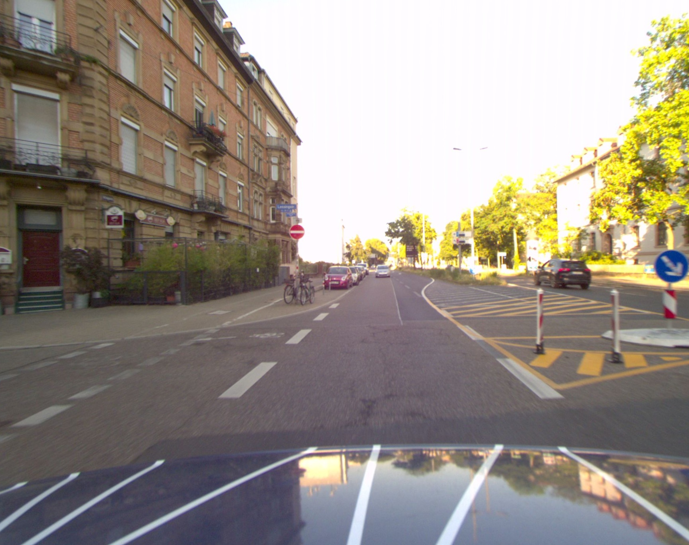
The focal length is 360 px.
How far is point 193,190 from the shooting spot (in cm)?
2039

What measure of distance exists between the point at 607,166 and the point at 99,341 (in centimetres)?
3493

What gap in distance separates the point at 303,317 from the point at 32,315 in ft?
28.8

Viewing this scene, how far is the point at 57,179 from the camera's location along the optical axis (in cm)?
1335

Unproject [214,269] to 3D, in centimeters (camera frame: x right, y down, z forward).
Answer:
(-540, -16, 1598)

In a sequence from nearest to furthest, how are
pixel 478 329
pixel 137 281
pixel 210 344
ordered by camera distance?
1. pixel 210 344
2. pixel 478 329
3. pixel 137 281

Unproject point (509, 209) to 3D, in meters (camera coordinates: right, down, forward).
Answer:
(21.87, -8.28, 45.25)

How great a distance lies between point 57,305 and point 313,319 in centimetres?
898

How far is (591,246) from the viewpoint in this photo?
4311 centimetres

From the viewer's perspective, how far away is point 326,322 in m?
10.5

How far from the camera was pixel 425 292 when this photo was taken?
828 inches

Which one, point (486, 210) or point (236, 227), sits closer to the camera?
point (236, 227)

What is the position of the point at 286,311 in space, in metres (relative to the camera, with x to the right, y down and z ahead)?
(-1.94, 1.38, 13.11)

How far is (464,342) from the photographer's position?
7.86m

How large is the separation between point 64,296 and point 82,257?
1.42 metres

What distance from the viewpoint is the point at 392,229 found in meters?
59.4

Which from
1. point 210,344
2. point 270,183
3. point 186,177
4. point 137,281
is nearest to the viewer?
point 210,344

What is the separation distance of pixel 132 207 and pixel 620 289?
27.8 meters

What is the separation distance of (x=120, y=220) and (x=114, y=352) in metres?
7.90

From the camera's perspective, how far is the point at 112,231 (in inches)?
577

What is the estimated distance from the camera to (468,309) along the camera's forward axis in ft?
43.2

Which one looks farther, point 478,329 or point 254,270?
point 254,270
